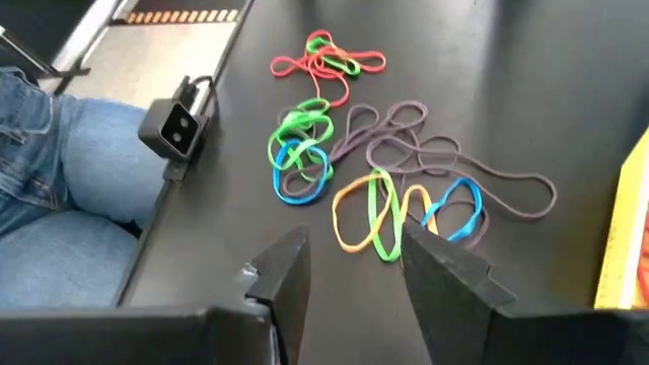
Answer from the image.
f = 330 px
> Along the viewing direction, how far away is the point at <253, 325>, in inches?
2in
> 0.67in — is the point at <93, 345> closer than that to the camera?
nope
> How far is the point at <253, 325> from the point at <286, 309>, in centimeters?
2cm
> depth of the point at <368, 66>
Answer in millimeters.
356mm
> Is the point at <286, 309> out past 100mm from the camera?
nope
